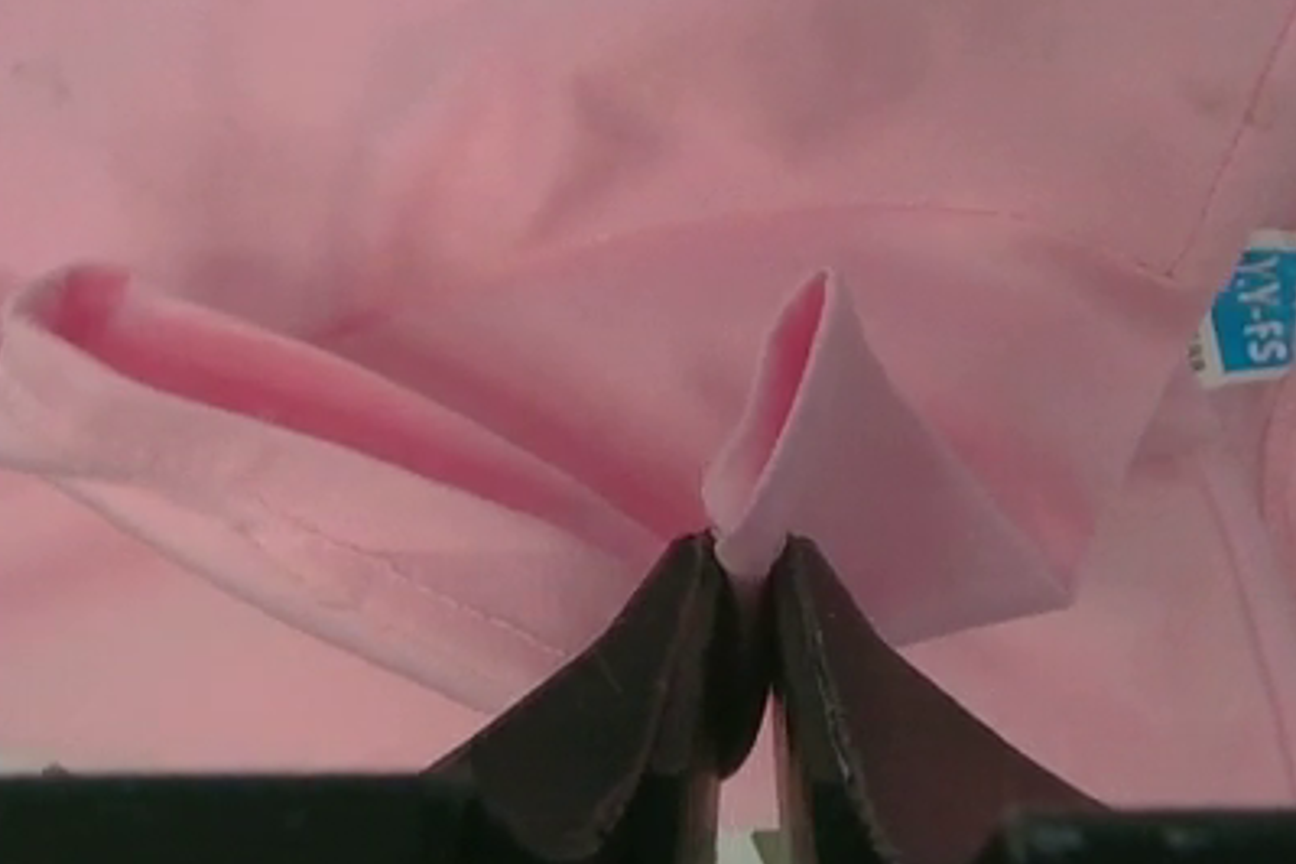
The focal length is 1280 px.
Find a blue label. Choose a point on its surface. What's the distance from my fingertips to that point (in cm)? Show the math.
Where the fingertips would meet: at (744, 557), depth ≈ 14.9 cm
Blue label: at (1252, 303), depth ≈ 19.6 cm
Forward = object depth - fingertip depth = 19.6 - 14.9 = 4.7 cm
Right of the fingertips ≈ 7.8 cm
Down from the fingertips ≈ -3.3 cm
Total distance = √(forward² + right² + down²) = √(4.7² + 7.8² + (-3.3)²) = 9.7 cm
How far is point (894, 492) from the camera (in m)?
0.159
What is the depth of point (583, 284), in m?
0.220
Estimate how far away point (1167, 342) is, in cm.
20.0
